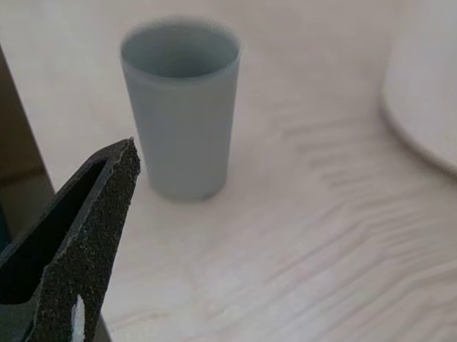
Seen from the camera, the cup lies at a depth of 12 in.
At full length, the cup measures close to 5 in.
